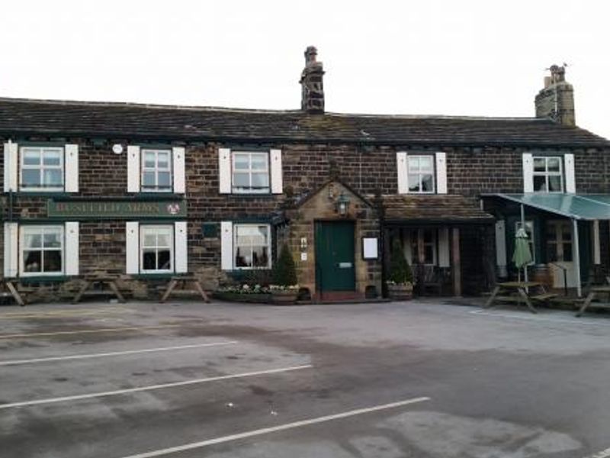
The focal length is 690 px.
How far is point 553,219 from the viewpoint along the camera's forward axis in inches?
942

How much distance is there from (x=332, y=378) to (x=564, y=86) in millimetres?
22882

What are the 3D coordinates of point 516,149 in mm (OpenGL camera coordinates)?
(7566, 2822, -24719)

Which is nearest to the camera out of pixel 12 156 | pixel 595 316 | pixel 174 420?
pixel 174 420

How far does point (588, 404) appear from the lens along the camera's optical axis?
6.87 m

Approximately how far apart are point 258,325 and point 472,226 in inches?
426

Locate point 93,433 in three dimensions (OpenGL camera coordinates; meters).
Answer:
(-1.81, -1.74, -5.91)

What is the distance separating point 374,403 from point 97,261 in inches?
618

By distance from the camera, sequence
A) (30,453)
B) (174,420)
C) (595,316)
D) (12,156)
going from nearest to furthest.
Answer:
(30,453), (174,420), (595,316), (12,156)

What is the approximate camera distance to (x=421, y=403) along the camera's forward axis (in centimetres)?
701

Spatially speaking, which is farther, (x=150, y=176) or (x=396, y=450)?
(x=150, y=176)

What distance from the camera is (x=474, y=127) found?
85.1 ft

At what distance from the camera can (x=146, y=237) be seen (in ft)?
70.9

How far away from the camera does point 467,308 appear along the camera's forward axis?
57.4 ft

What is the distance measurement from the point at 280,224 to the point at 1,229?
27.1 ft

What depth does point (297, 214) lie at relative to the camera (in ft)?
67.0

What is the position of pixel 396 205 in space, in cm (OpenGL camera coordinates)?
(299, 76, -2267)

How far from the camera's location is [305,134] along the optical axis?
76.4 feet

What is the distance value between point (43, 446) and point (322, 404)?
2.70 metres

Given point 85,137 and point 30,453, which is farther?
point 85,137

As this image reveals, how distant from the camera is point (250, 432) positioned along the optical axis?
235 inches

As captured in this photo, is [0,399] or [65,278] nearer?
[0,399]

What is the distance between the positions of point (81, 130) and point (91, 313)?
701cm
